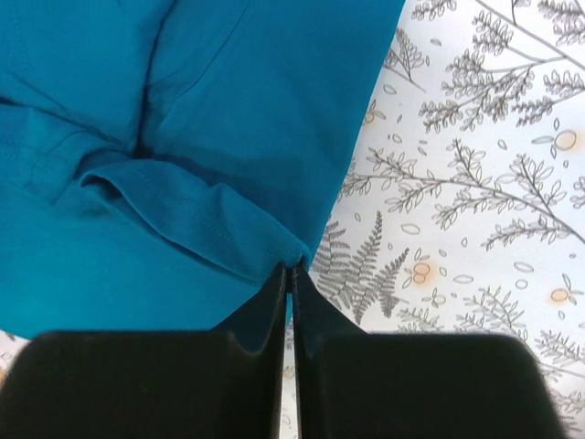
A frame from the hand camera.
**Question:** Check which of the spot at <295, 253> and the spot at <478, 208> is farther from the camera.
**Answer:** Between the spot at <295, 253> and the spot at <478, 208>, the one lying at greater depth is the spot at <478, 208>.

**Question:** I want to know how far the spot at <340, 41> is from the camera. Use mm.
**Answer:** The camera is separated from the spot at <340, 41> by 158 millimetres.

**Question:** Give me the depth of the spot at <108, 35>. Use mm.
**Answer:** The spot at <108, 35> appears at a camera distance of 157 millimetres.

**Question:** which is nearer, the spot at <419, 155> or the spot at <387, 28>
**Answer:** From the camera's viewpoint, the closer of the spot at <419, 155> and the spot at <387, 28> is the spot at <387, 28>.

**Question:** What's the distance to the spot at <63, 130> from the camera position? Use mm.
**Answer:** The spot at <63, 130> lies at roughly 173 millimetres from the camera.

